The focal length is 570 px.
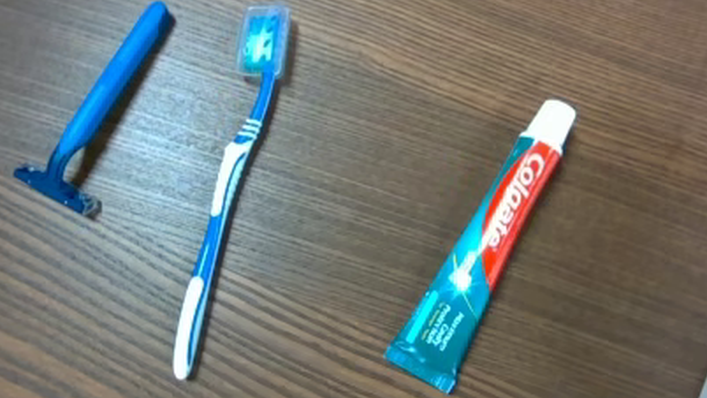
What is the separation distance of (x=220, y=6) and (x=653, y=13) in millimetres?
221

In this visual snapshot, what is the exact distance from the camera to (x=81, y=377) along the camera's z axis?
0.268 meters

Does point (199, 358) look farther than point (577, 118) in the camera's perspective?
No

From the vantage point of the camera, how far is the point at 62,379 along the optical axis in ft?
0.879

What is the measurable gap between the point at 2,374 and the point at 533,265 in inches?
10.50

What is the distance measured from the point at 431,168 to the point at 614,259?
0.322 feet

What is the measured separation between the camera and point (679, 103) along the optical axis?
29.3cm

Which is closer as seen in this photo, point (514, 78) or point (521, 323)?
point (521, 323)

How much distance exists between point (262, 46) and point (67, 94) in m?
0.106

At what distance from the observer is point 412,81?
0.966 feet

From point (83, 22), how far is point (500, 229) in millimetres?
237

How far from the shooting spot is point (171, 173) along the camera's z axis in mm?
286

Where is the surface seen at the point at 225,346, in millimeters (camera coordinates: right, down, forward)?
(-62, 71, 271)

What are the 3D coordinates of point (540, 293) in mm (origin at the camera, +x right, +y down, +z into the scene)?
(90, 45, 276)

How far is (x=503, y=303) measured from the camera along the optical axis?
10.82 inches

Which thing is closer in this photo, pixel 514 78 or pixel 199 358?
pixel 199 358

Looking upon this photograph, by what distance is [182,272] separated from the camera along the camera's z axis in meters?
0.277

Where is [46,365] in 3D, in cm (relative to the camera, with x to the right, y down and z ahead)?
(-15.2, 8.2, 26.9)

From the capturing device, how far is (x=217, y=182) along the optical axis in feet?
0.934

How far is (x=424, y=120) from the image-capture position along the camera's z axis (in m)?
0.291

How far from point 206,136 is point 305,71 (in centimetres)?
6.0
